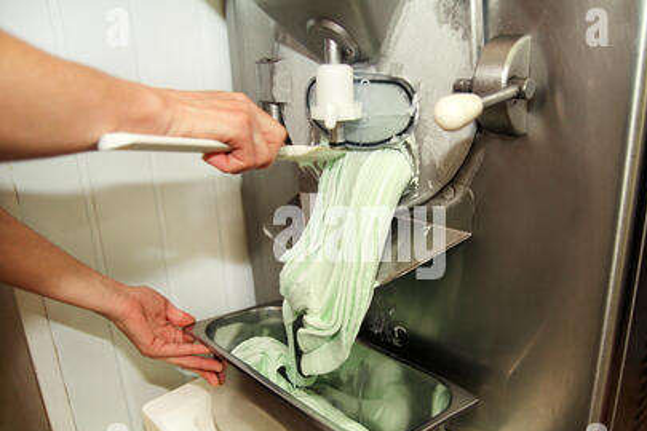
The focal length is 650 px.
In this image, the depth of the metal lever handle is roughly 67.6 centimeters.
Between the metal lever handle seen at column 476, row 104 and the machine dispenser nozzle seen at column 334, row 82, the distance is 23.5 centimeters.
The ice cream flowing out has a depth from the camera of 87.7 centimeters.
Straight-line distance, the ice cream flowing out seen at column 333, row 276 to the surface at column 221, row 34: 56.6 centimeters.
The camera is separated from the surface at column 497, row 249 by 86.0 centimeters.
